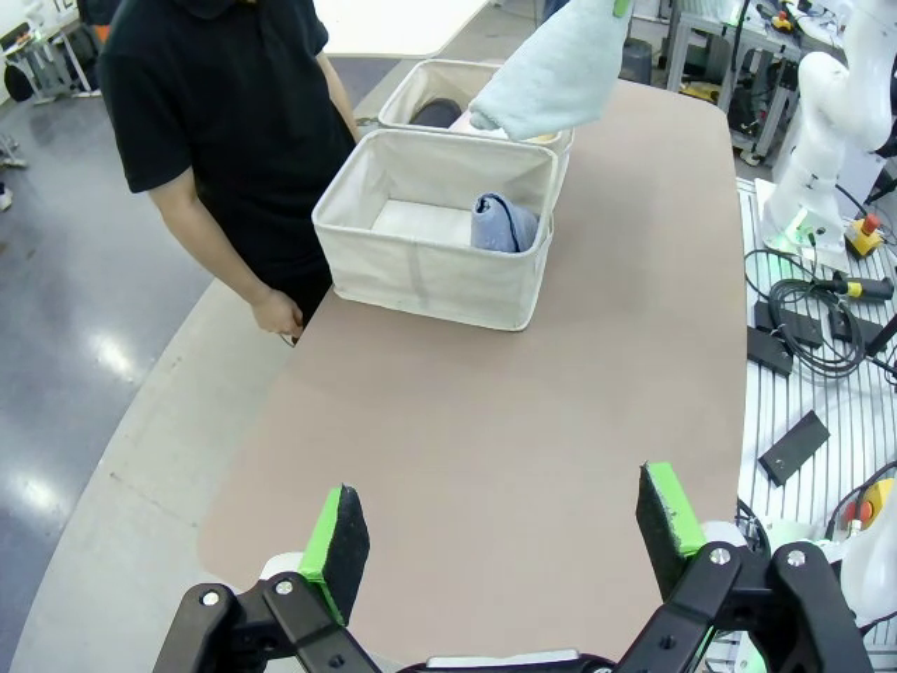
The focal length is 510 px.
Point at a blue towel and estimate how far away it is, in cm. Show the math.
Position in the image: (506, 227)
Edges: (501, 251), (507, 201)
Apparent span = sqrt((507 - 501)^2 + (251 - 201)^2) = 50 px
Real span: about 5.8 cm
Distance from the camera = focal length * real span / apparent span = 510 * 5.8 / 50 = 59.2 cm
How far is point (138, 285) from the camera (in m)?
1.958
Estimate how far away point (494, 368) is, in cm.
63.6
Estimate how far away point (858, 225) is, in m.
0.875
